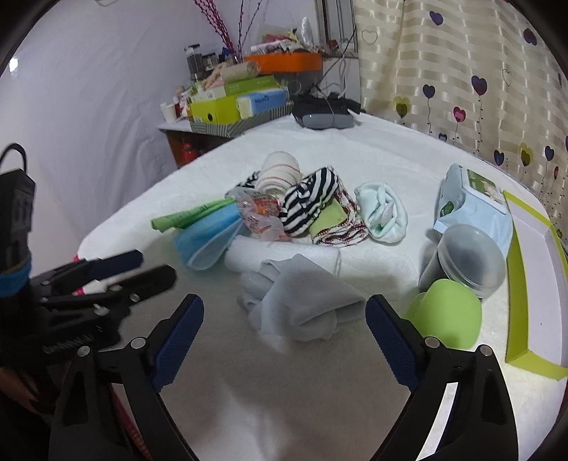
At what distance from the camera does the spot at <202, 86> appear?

0.72 metres.

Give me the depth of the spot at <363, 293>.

0.18 metres from the camera.

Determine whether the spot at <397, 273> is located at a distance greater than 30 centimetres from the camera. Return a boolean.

false

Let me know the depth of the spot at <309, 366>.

Somewhere near 0.14 metres.

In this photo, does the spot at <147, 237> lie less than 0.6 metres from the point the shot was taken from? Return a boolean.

true

